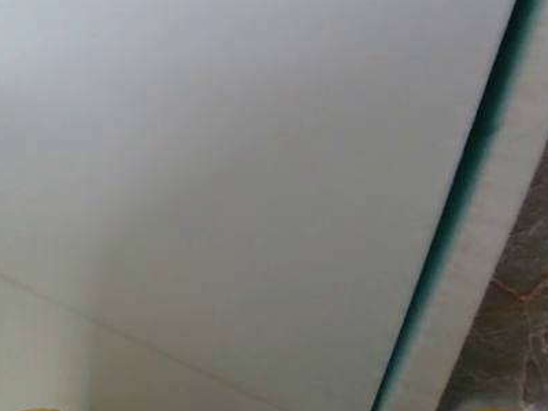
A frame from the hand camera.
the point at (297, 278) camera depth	3.0 inches
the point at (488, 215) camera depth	2.7 inches
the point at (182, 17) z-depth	3.0 inches
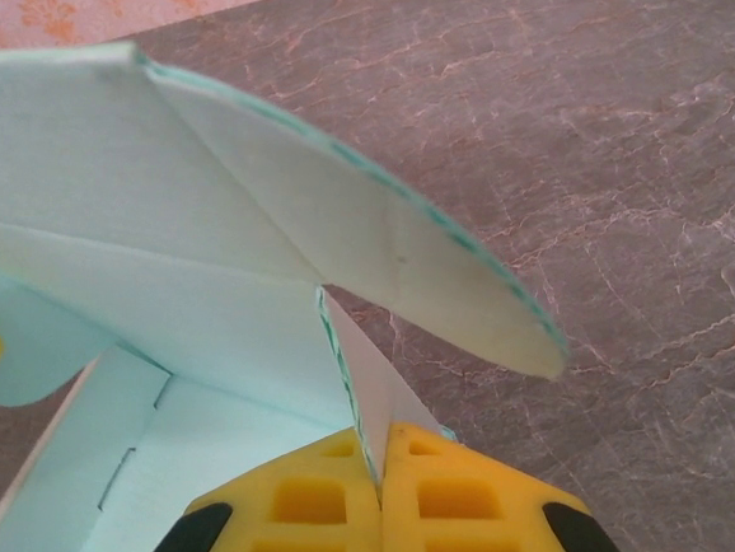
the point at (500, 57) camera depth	11.9 inches
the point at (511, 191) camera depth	9.7 inches
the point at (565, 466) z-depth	6.9 inches
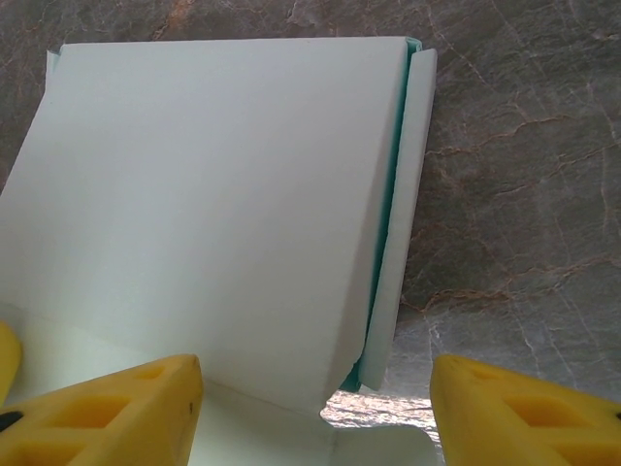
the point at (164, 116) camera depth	5.1 inches
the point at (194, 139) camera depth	4.9 inches
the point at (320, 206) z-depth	4.1 inches
